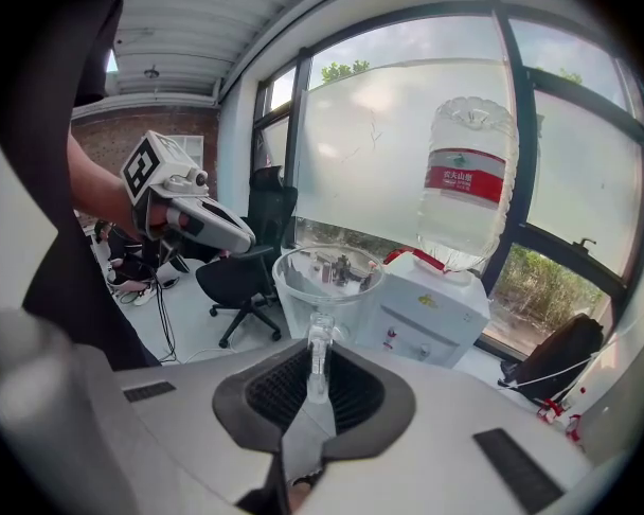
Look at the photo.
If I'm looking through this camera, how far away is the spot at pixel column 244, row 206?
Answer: 2.196 meters
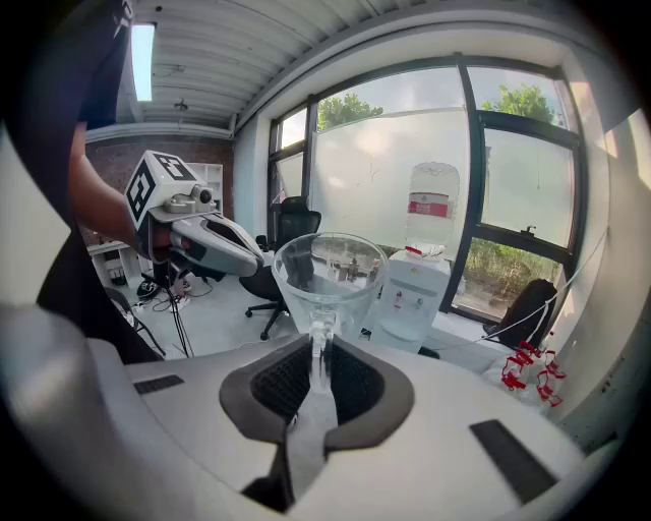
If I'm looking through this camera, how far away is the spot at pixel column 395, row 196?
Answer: 1.269 meters
